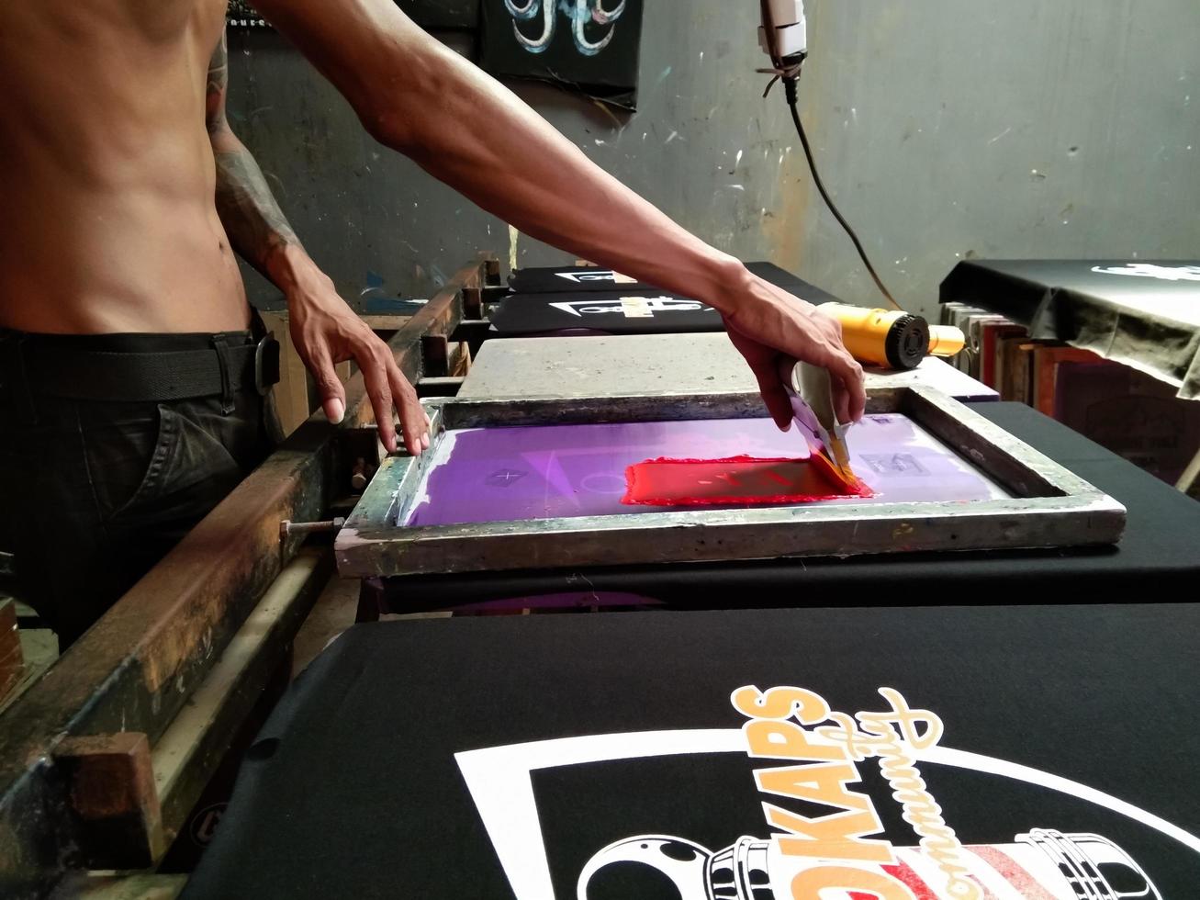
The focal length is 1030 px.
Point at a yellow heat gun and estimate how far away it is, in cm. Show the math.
Pixel: (891, 336)
Opposite edges: (817, 308), (961, 348)
Size in pixels = sqrt((961 - 817)**2 + (348 - 308)**2) = 149 px
Physical size ~ 19.8 cm
Depth = focal length * physical size / size in pixels = 1030 * 19.8 / 149 = 136.9 cm
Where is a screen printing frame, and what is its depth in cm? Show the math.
Pixel: (731, 531)
Opposite edges: (347, 519), (1115, 500)
Size in pixels = sqrt((1115 - 347)**2 + (519 - 500)**2) = 768 px
Physical size ~ 61.4 cm
Depth = focal length * physical size / size in pixels = 1030 * 61.4 / 768 = 82.3 cm
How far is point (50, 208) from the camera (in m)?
0.90
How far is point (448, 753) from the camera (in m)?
0.67
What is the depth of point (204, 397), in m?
0.97
